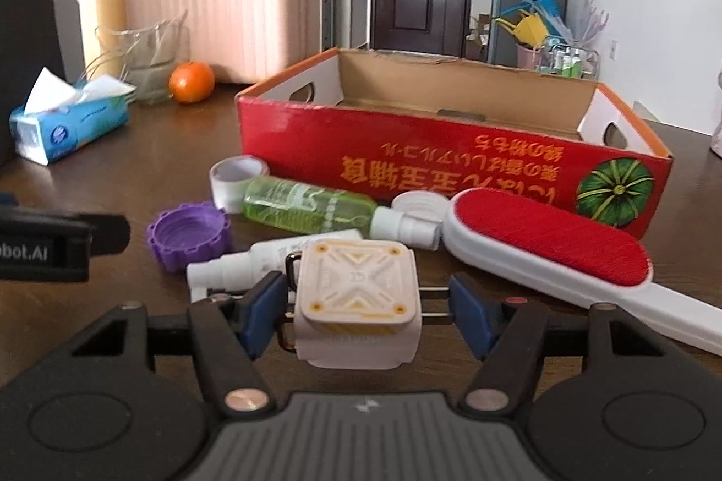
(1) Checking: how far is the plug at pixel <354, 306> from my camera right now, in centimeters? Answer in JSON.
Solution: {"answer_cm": 11.9}
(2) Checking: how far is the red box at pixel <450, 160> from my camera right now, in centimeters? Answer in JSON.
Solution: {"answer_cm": 27.4}
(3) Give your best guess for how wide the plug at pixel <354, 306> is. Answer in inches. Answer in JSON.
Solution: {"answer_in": 1.5}
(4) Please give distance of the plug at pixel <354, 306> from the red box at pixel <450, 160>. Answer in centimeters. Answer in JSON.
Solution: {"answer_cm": 17.4}
